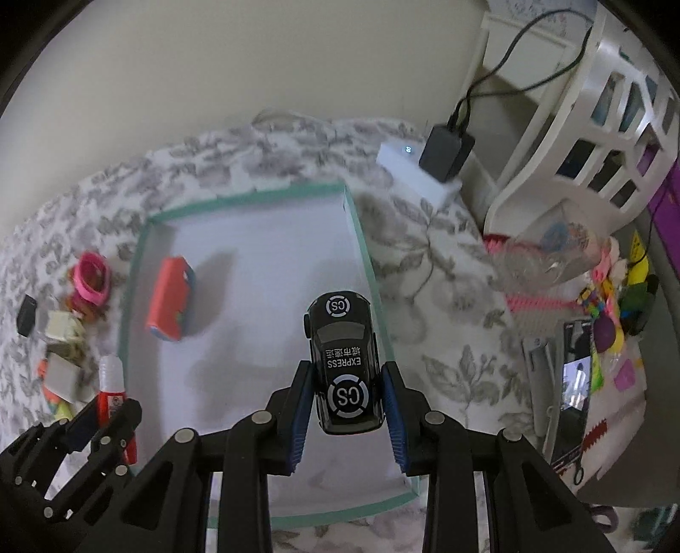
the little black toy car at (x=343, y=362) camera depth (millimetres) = 110
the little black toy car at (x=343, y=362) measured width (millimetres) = 29
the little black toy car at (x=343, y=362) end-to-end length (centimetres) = 7
